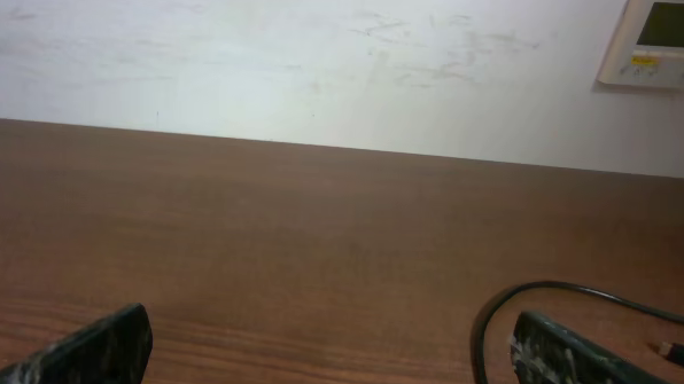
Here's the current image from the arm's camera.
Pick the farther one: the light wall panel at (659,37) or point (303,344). light wall panel at (659,37)
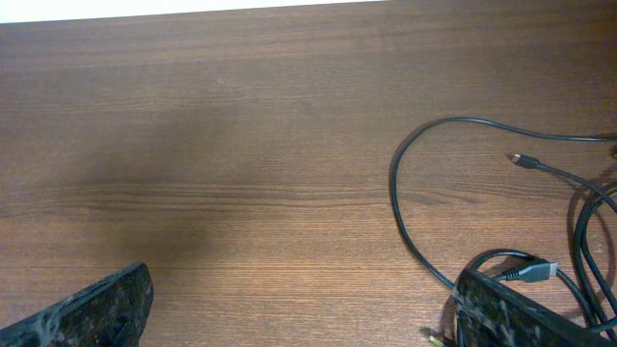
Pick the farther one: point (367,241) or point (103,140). point (103,140)
